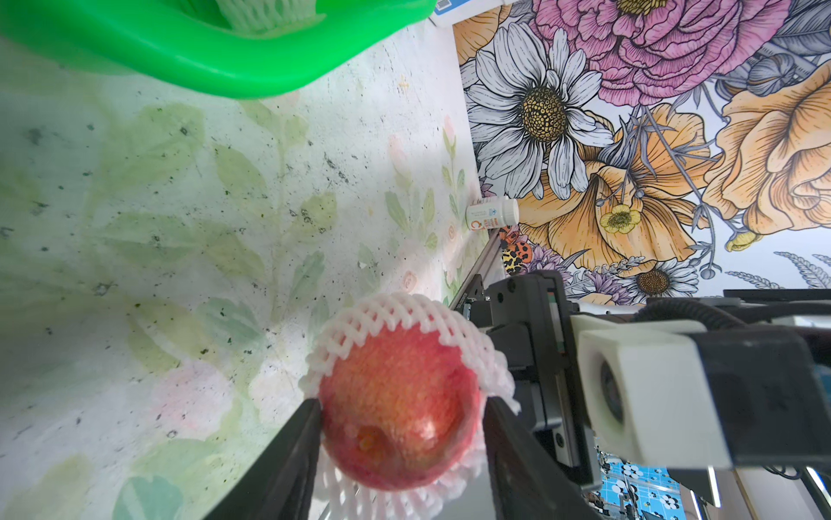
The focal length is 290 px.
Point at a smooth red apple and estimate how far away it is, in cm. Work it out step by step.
Position in the image: (399, 396)
Opposite edges: (329, 454), (466, 366)
Size in pixels = √((466 − 329)² + (454 − 366)²) = 163 px
Actual size ≈ 4.9 cm
Distance from the camera = focal length × actual size ÷ size in pixels = 290 × 4.9 ÷ 163 = 8.7 cm
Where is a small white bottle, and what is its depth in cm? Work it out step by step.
Position in the image: (494, 212)
Opposite edges: (466, 215), (518, 209)
Size in pixels = √((518 − 466)² + (215 − 209)²) = 52 px
Actual size ≈ 8.5 cm
Distance from the camera = focal length × actual size ÷ size in pixels = 290 × 8.5 ÷ 52 = 47.4 cm
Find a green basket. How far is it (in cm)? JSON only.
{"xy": [174, 40], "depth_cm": 6.6}
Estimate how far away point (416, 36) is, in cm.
39.7
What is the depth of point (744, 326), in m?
0.085
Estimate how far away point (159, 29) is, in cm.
6.4
